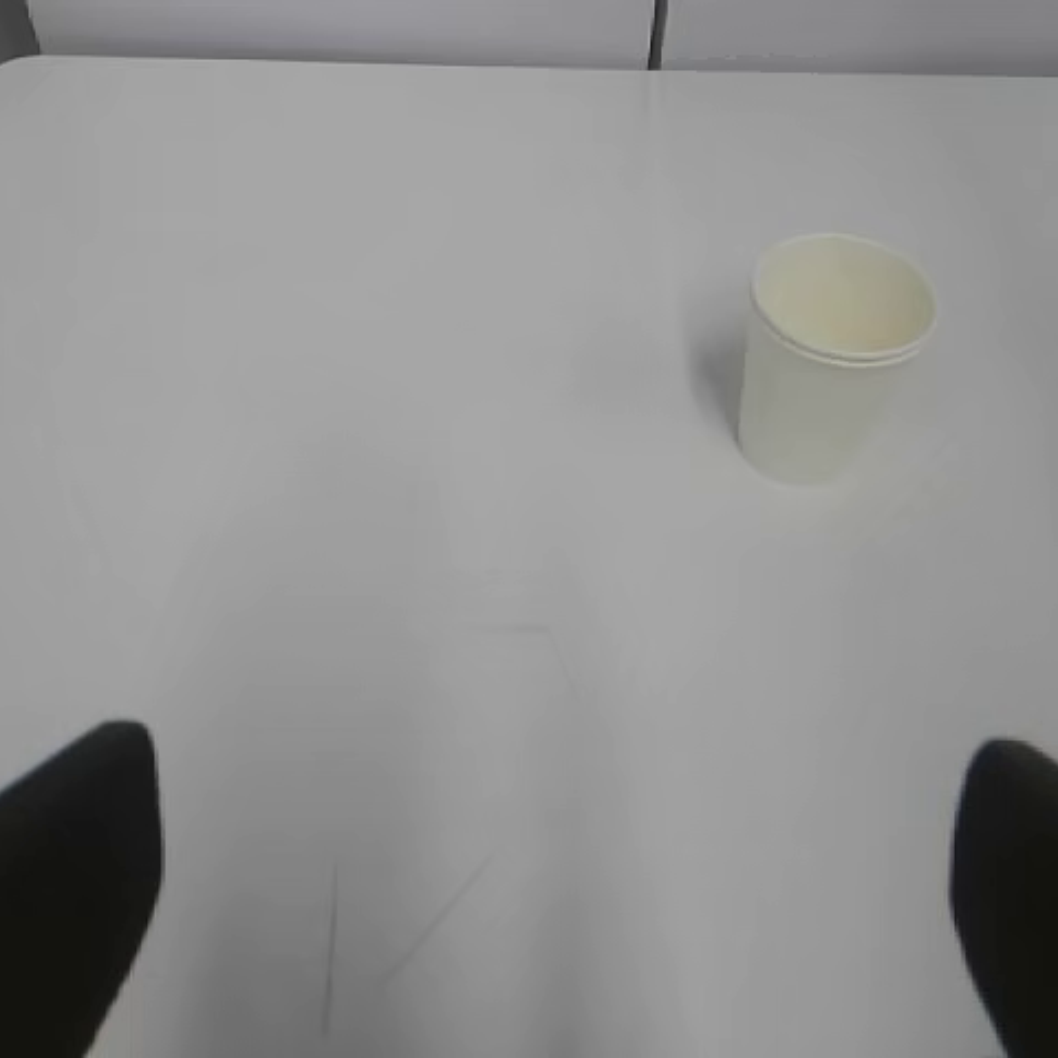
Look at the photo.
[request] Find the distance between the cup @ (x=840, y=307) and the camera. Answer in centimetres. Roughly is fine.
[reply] 44 cm
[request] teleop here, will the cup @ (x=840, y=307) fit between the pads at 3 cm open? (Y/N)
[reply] N
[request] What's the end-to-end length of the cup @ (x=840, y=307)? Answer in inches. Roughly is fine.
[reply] 4 in
